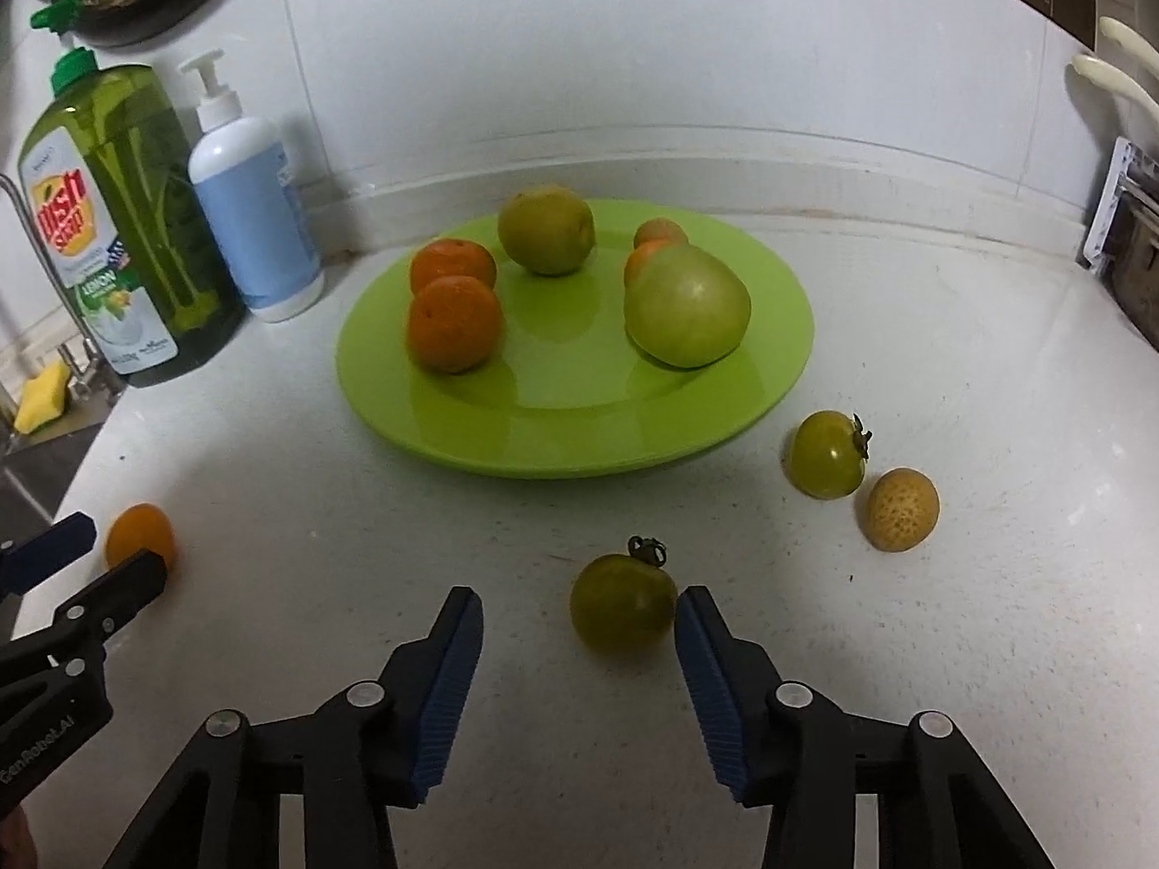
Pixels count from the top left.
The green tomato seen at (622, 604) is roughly 2.8 centimeters across.
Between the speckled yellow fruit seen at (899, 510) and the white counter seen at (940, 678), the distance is 5.7 centimeters.
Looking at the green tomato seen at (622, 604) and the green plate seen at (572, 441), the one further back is the green plate.
